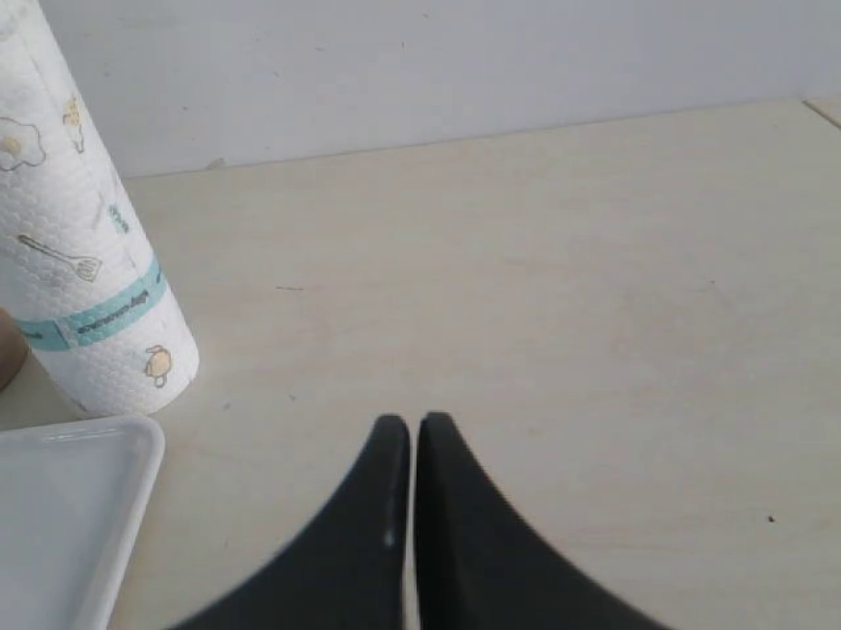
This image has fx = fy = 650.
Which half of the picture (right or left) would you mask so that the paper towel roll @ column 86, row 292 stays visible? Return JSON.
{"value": "right"}
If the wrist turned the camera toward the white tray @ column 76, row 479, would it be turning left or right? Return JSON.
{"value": "left"}
